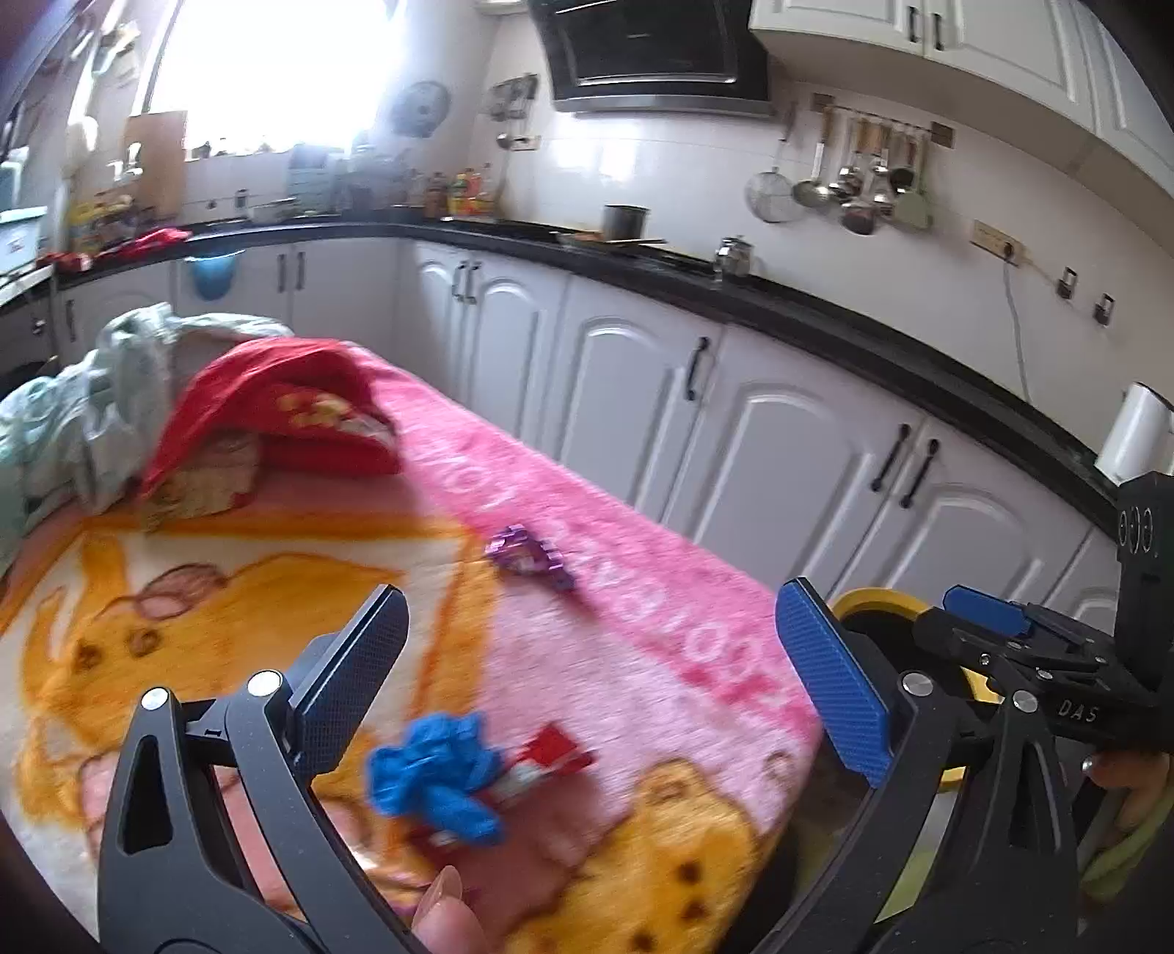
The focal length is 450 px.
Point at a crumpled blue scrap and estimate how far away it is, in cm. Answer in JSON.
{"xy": [434, 771], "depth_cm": 15.6}
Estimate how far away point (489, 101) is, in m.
1.662
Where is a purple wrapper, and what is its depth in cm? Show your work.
Location: (529, 555)
Edge pixels: (494, 536), (575, 590)
Size in the image = √((575 - 494)² + (590 - 536)²) = 97 px
True size ≈ 7.4 cm
Distance from the camera = focal length · true size / size in the image = 450 · 7.4 / 97 = 34.3 cm
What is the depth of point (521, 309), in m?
1.124
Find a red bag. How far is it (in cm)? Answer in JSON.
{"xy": [294, 412], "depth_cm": 31.7}
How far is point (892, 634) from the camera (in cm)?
45.7
